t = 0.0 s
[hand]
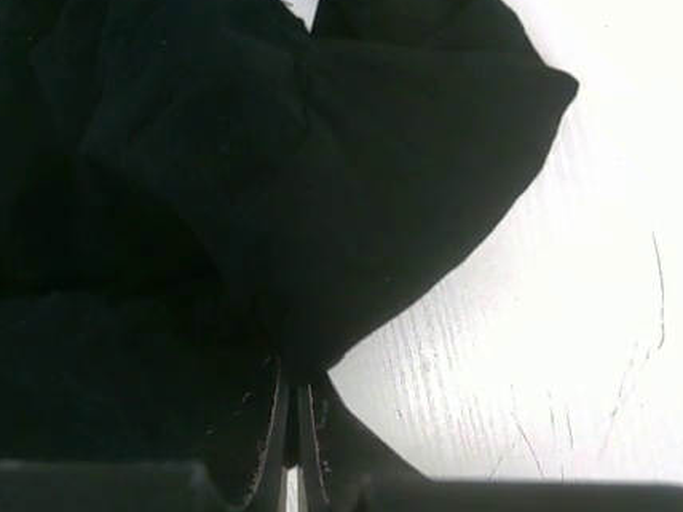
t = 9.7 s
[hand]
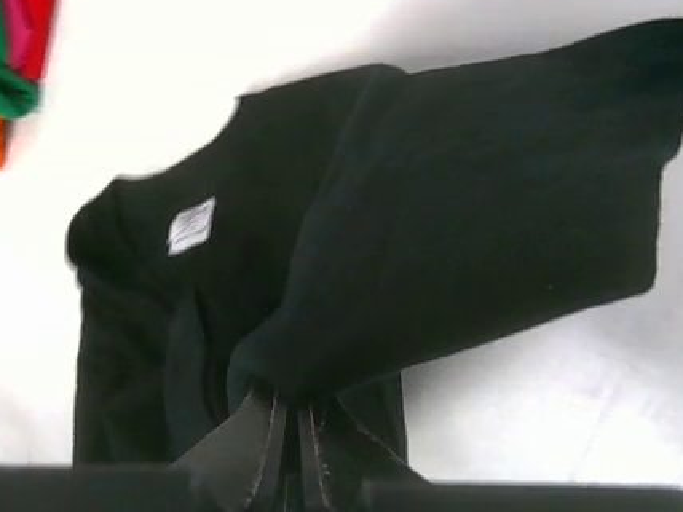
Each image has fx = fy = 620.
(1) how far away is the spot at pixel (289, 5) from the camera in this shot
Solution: 337 millimetres
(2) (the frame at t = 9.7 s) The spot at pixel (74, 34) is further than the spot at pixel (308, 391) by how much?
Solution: 306 millimetres
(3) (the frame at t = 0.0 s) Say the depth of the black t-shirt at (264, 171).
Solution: 194 millimetres
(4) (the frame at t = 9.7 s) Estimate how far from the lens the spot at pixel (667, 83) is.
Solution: 246 millimetres
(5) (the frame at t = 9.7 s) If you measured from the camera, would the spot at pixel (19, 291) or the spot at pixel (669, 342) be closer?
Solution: the spot at pixel (669, 342)
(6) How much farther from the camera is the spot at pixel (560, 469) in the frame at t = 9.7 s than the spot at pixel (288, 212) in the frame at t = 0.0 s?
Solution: 105 millimetres
